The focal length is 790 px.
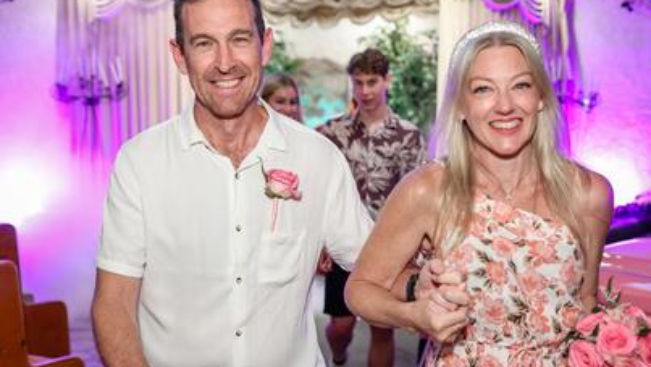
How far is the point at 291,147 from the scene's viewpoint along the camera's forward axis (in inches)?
82.7

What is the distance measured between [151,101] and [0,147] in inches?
74.8

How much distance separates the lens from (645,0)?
36.3 feet

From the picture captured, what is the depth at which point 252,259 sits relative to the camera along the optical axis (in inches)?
78.7

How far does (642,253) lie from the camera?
153 inches

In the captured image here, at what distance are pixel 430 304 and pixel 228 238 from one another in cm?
54

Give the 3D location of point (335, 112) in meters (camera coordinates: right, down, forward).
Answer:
(0.15, -1.15, 12.72)

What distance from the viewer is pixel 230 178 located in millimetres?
2013

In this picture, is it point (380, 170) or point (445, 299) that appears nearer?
point (445, 299)

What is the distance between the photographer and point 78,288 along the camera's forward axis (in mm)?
8027

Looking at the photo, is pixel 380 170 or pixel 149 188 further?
pixel 380 170

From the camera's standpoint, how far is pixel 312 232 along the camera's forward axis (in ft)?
6.92

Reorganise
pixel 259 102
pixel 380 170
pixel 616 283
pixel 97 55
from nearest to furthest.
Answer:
pixel 259 102 < pixel 616 283 < pixel 380 170 < pixel 97 55

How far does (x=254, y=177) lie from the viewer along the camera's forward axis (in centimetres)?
203

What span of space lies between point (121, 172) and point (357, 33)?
10.7m

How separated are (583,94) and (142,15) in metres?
6.28

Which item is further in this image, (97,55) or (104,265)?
(97,55)

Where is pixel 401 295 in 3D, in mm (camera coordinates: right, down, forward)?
(203, 298, 2155)

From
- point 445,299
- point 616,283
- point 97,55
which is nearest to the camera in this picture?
point 445,299

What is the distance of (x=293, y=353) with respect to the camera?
204 centimetres

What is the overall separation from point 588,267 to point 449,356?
472 millimetres

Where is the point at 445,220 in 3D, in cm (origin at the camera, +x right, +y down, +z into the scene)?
(33, 10, 223)

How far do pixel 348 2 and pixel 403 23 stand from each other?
106 cm
